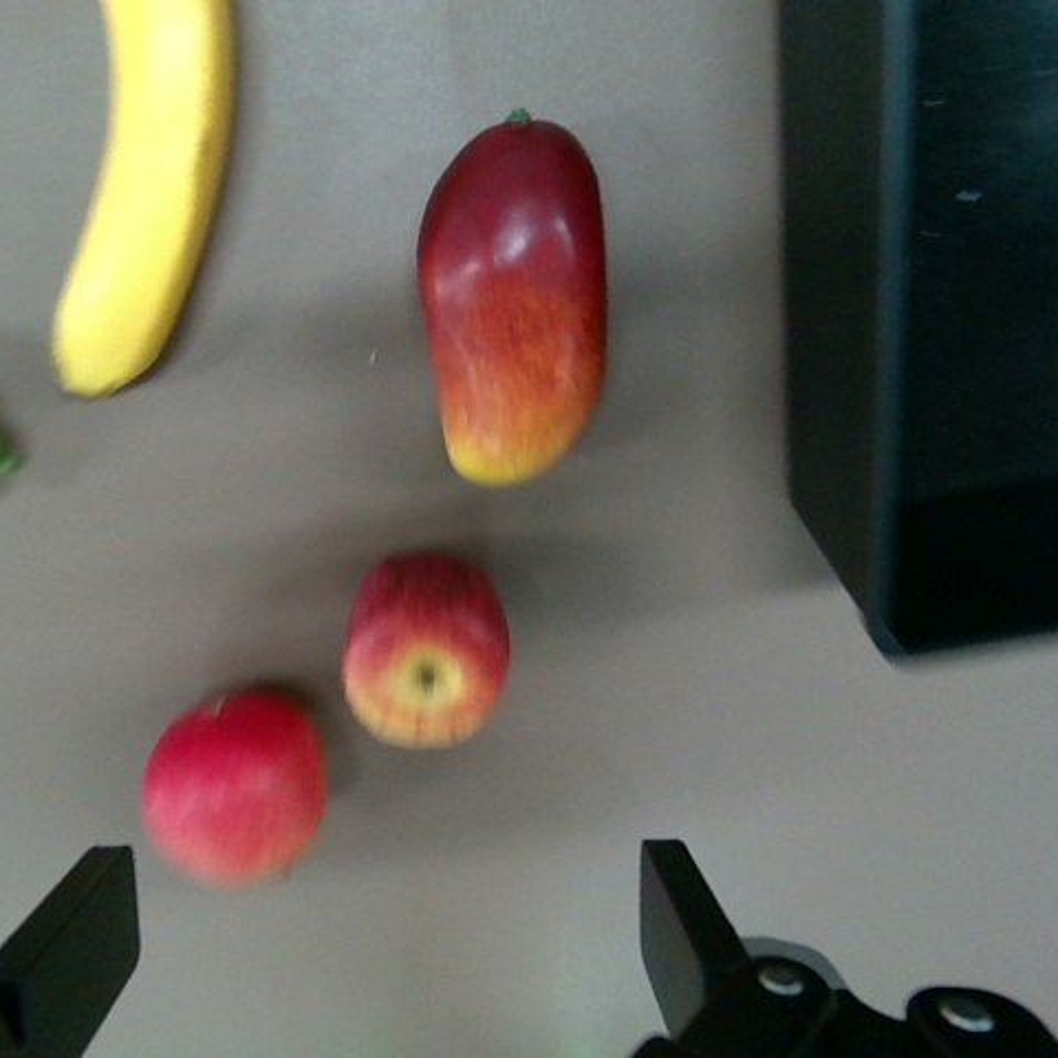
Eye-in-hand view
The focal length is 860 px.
**Question:** Before I do anything, I need to know how wide the apple near x=428, y=629 is. Tell me briefly.
**Answer:** 6.2 cm

